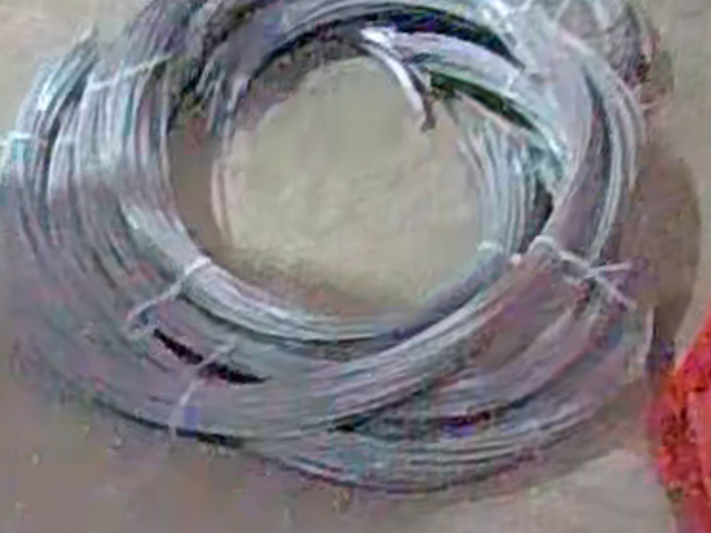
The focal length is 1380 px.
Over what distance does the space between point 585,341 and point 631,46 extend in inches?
15.82

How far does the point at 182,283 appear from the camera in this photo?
1.24 m

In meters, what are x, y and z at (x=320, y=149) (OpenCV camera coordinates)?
(-0.037, -0.119, 1.420)

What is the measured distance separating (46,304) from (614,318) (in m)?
0.52

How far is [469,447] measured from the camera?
1.19 m

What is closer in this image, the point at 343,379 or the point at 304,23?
the point at 343,379

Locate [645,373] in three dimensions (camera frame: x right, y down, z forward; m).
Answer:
(0.240, 0.090, 1.163)

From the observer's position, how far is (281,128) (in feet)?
4.65

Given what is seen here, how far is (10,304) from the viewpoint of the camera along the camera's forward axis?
1281 millimetres

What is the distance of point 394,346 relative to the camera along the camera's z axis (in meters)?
1.18

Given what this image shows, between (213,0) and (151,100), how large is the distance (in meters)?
0.16

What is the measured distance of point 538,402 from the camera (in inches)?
46.38

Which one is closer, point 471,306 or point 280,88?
point 471,306

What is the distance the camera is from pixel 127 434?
4.051 feet

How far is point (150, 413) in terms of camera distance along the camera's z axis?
4.047 ft

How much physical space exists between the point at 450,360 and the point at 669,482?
0.20m

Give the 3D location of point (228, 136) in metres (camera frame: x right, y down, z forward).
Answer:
(-0.128, -0.131, 1.393)

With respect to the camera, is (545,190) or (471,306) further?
(545,190)

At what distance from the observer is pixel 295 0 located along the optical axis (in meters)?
1.43

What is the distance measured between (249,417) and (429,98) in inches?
16.17

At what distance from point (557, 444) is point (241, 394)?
0.28 m
